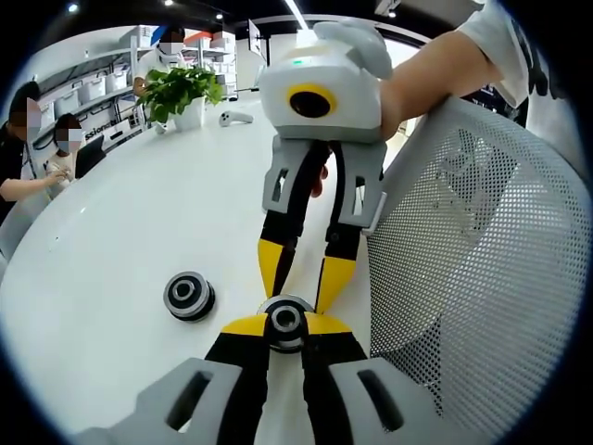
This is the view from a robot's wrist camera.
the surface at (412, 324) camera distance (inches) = 5
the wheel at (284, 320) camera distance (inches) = 5
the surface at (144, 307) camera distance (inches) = 5
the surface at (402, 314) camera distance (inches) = 6
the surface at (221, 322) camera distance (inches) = 5
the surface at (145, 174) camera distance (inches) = 13
